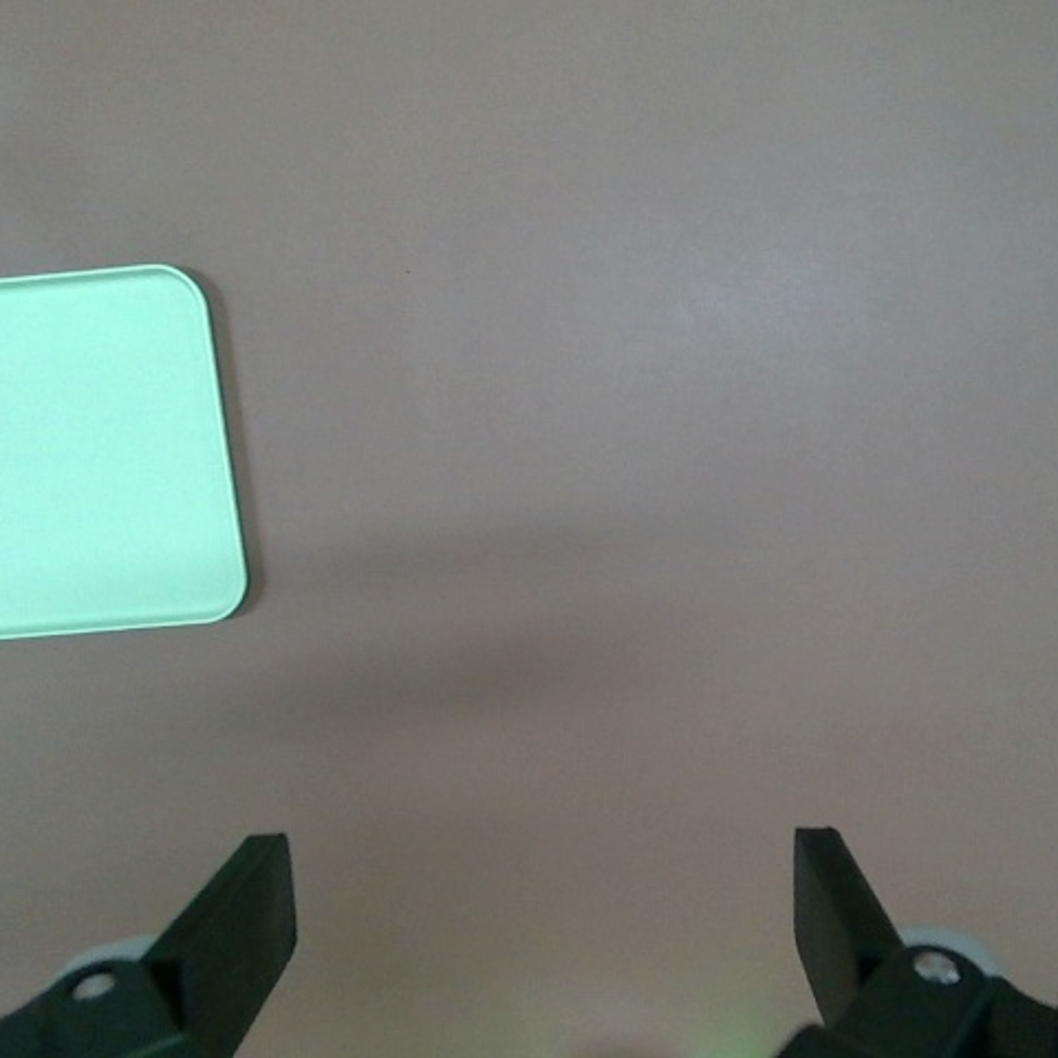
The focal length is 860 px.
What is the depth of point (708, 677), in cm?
66.0
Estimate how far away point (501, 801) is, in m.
0.679
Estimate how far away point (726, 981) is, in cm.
70.1
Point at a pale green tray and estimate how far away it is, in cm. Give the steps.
Pixel: (62, 501)
Opposite edges: (41, 276), (70, 632)
Apparent span = sqrt((70 - 41)^2 + (632 - 276)^2) = 357 px
Real span ≈ 26.8 cm
Depth = focal length * real span / apparent span = 860 * 26.8 / 357 = 64.6 cm
